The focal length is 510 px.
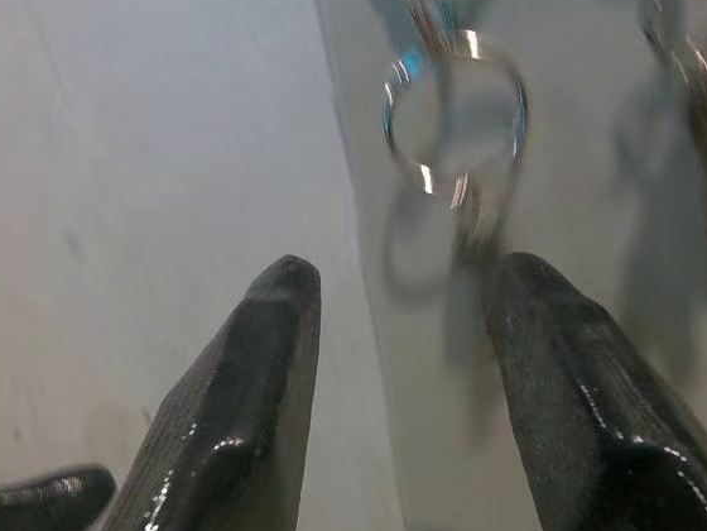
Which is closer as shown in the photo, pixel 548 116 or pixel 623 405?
pixel 623 405

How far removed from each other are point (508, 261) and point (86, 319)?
15.67 inches

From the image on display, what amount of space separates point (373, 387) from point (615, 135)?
0.139 m

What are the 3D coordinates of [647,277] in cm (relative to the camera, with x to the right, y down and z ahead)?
(8.3, 0.3, 14.0)

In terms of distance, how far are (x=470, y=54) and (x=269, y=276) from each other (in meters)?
0.110

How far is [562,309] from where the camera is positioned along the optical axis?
0.244 feet

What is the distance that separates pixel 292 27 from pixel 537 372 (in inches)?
6.97

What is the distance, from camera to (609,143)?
5.47 inches

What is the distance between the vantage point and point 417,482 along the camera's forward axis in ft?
0.713

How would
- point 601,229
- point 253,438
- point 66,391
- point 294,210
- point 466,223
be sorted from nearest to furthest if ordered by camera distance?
point 253,438, point 601,229, point 466,223, point 294,210, point 66,391

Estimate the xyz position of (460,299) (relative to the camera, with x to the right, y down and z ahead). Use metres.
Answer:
(0.039, 0.012, 0.183)

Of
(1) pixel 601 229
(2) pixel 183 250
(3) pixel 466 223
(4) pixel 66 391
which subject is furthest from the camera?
(4) pixel 66 391

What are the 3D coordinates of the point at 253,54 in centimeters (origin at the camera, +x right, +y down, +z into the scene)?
(-4.3, -9.1, 21.9)

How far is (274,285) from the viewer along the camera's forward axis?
0.084m

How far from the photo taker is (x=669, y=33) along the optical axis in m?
0.123

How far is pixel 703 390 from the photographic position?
0.451ft

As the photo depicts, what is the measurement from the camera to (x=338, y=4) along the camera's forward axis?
0.186 metres

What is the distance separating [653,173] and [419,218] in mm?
79

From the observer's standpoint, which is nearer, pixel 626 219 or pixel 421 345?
pixel 626 219

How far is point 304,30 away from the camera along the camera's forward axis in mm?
201

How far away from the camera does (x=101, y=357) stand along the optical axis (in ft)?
1.336

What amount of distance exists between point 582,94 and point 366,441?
0.552 ft

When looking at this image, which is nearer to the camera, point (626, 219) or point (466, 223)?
point (626, 219)
